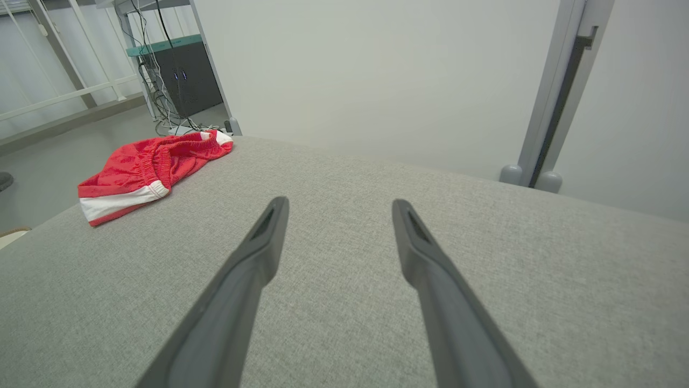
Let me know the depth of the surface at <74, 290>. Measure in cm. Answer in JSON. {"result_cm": 24.0}
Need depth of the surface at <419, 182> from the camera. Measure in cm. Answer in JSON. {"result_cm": 32.7}
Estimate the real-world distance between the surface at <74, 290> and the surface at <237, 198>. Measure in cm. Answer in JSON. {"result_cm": 17.7}
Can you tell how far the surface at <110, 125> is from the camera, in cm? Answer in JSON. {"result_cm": 216.6}
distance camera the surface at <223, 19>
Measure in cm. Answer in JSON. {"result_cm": 79.4}
